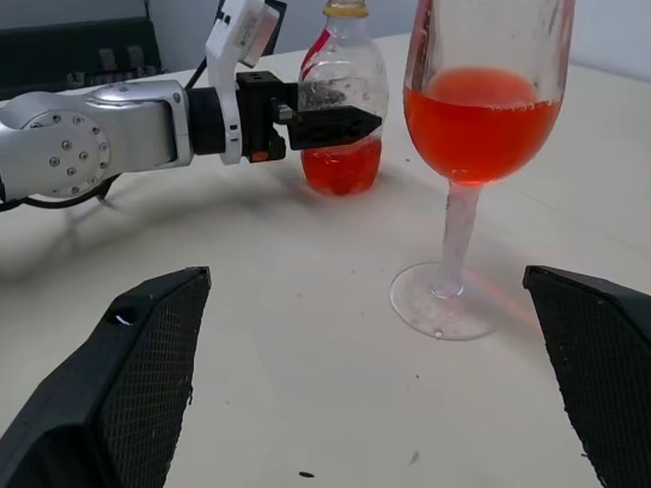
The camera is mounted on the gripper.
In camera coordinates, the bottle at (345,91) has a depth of 14 in.
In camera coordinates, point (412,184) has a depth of 17 in.
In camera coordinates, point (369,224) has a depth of 15 in.
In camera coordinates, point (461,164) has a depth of 8 in.
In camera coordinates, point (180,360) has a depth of 3 in.
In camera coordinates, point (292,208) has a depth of 15 in.
